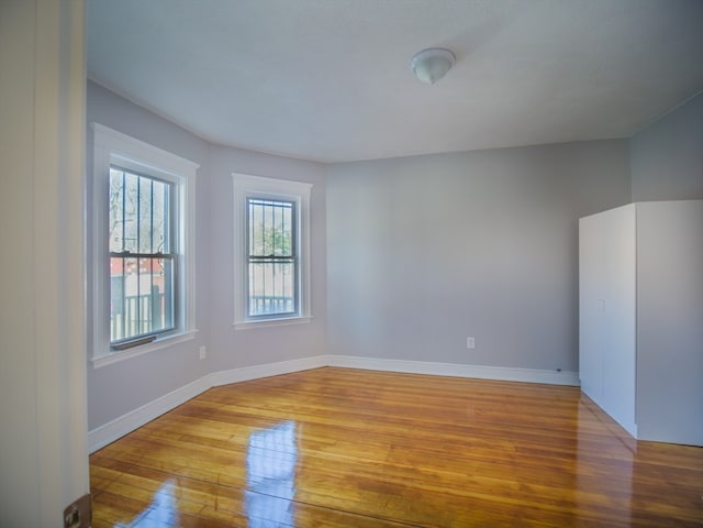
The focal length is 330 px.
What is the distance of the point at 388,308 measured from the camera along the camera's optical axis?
4.11 m

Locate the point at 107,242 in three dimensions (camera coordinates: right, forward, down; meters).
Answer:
(-1.81, 2.47, -0.16)

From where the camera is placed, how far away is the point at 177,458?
2.27 meters

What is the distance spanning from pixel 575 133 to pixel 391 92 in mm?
2085

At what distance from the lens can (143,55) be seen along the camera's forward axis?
81.2 inches

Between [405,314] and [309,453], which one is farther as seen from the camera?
[405,314]

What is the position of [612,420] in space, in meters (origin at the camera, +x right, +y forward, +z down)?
(2.15, 2.76, 1.29)

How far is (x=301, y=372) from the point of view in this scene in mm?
4020

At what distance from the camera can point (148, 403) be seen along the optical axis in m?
2.82

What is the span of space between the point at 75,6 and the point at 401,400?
3.31 metres

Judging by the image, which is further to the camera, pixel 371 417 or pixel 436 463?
pixel 371 417

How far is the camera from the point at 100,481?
6.64 feet

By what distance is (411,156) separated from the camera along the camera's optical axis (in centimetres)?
402

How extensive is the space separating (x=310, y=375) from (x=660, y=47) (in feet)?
13.0

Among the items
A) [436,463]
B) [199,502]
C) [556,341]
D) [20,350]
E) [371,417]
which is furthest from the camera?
[556,341]

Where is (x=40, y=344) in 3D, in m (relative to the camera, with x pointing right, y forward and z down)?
(-0.42, 0.45, 0.11)

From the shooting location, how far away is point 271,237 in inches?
156

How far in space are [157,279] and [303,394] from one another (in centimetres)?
176

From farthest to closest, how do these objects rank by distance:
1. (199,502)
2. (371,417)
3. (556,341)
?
(556,341) → (371,417) → (199,502)

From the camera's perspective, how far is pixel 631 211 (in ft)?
8.26

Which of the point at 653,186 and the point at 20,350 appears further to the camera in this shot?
the point at 653,186

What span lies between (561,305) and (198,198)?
13.0 ft

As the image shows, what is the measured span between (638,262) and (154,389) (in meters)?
4.00
